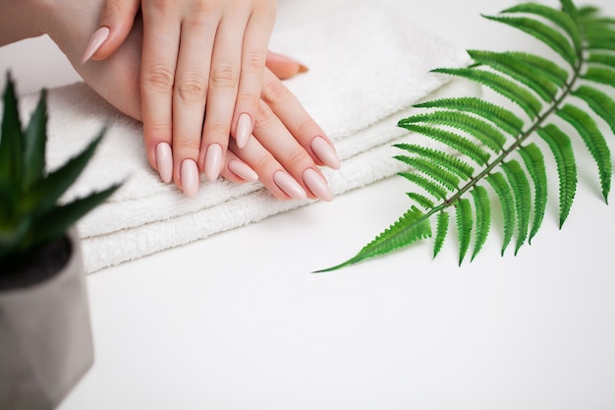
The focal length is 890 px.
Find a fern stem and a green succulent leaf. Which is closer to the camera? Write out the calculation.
Fern stem: pixel (516, 144), depth ~ 42.3 cm
Green succulent leaf: pixel (35, 145), depth ~ 32.1 cm
Compare the depths: 32.1 < 42.3
Closer: green succulent leaf
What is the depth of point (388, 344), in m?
0.379
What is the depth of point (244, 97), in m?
0.441
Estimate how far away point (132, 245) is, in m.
0.407
